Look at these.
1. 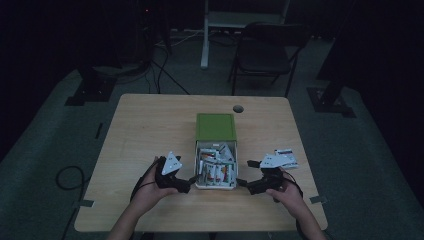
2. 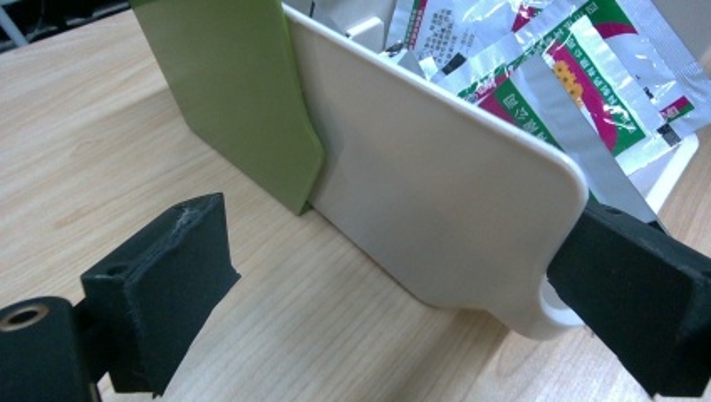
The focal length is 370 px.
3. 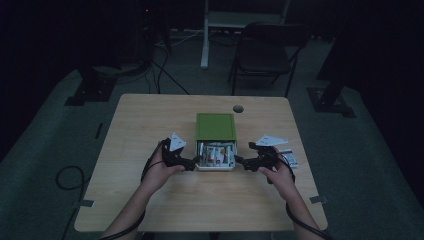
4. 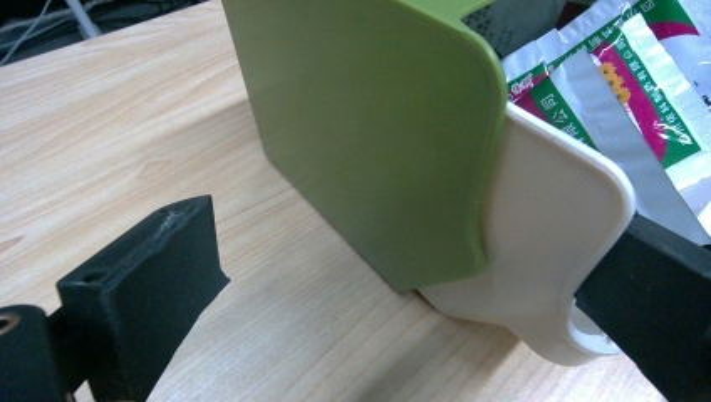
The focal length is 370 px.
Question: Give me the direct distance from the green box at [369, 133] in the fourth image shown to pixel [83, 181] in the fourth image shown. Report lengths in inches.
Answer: roughly 7.8 inches

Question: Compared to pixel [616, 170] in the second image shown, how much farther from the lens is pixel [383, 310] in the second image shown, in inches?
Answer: roughly 1.1 inches

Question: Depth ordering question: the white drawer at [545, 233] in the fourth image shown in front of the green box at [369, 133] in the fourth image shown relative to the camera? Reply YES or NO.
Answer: YES

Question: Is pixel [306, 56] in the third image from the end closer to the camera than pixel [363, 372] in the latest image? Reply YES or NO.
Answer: YES

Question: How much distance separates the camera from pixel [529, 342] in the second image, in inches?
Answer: roughly 6.4 inches

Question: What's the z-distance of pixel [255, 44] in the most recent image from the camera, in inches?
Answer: roughly 5.9 inches

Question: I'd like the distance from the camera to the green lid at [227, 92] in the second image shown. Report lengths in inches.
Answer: roughly 6.7 inches

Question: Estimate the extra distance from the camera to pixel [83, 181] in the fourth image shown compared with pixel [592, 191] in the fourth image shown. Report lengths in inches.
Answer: roughly 6.2 inches

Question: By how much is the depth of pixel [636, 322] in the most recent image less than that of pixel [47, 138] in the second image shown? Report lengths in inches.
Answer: 7.6 inches

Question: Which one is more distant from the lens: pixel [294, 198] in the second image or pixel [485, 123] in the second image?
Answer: pixel [294, 198] in the second image

